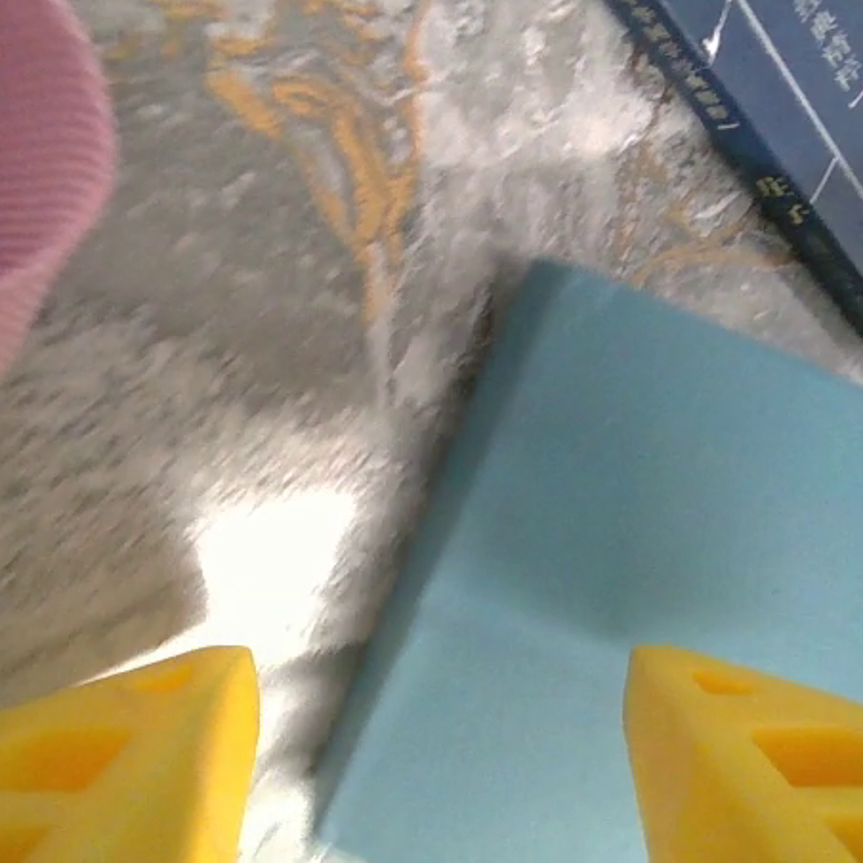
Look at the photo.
- How do I reposition the tool tip sideways and up or down so it's aimed at the light blue book at [669, 575]? [m] Roughly is fine.
- 0.03 m right and 0.01 m up, then it's aligned.
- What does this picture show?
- Yellow gripper fingers are over a flat blue-teal item on a glossy marbled surface, with a dark navy book at the top right and a ridged pink object at the top left.
- Which way is the navy cover at [841, 100] from the hand, and how far along each of the hand's axes? [m] Roughly is fine.
- 0.06 m right, 0.06 m up and 0.06 m forward to reach the navy cover at [841, 100].
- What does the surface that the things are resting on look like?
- It is a shiny, marble-patterned surface in grey and white with orange-brown veins.
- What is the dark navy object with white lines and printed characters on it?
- A book
